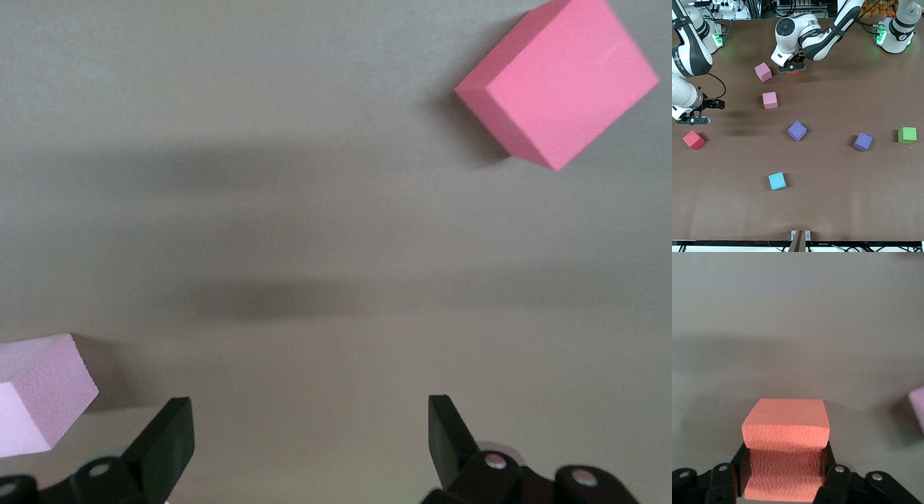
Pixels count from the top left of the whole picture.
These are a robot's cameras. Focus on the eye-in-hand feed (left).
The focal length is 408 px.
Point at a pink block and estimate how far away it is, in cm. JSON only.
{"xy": [37, 395], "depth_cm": 27.4}
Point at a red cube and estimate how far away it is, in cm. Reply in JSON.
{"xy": [557, 79], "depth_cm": 19.0}
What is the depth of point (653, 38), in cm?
23.5
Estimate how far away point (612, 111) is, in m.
0.194
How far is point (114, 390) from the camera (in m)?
0.331
